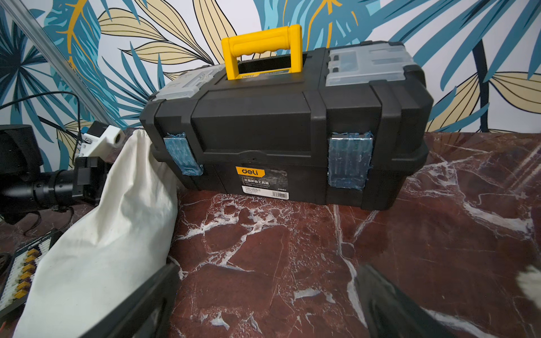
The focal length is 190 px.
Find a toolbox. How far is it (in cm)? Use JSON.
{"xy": [296, 126], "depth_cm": 23.2}
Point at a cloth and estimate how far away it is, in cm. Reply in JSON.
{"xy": [111, 250], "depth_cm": 25.5}
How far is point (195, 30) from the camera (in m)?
0.434
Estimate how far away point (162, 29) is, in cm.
45.4
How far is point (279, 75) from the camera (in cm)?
28.1
